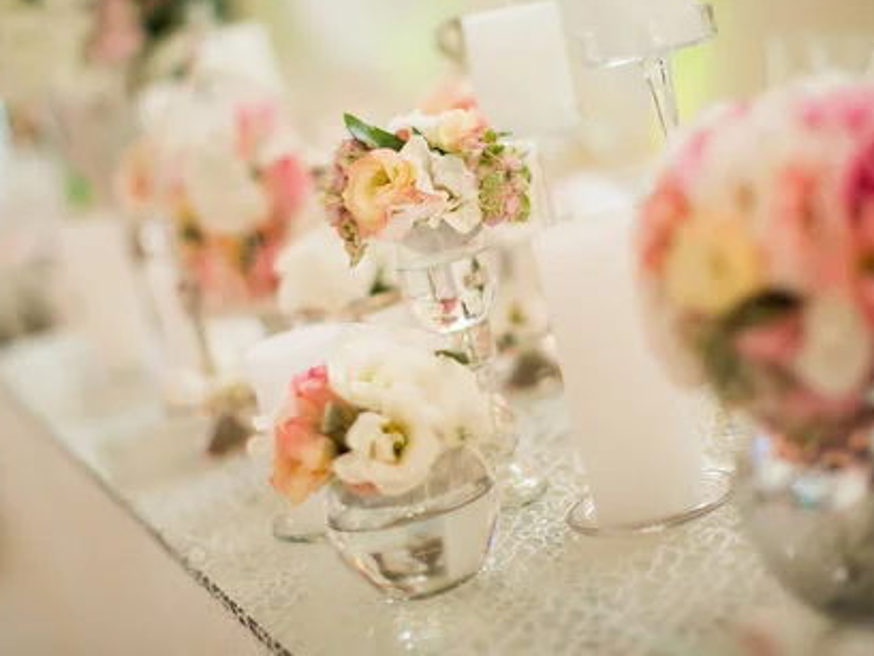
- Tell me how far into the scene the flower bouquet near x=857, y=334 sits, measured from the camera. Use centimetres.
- 91.1 centimetres
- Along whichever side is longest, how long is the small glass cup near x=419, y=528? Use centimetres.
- 9.6 centimetres
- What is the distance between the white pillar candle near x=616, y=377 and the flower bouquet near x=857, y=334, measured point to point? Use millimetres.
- 271 millimetres
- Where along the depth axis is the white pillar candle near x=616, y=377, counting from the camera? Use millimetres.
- 1166 millimetres
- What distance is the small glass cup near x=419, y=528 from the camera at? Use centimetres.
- 113.9 centimetres
